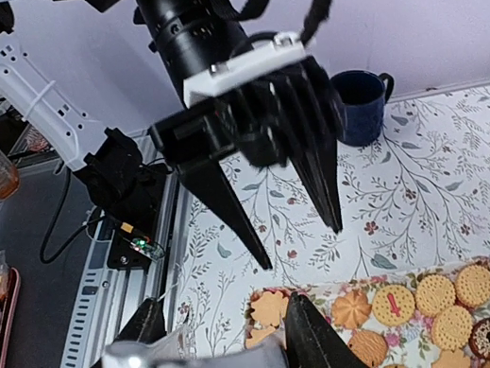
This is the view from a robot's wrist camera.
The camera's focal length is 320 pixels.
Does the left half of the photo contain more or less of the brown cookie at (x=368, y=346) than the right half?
Less.
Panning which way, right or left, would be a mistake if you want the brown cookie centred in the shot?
Left.
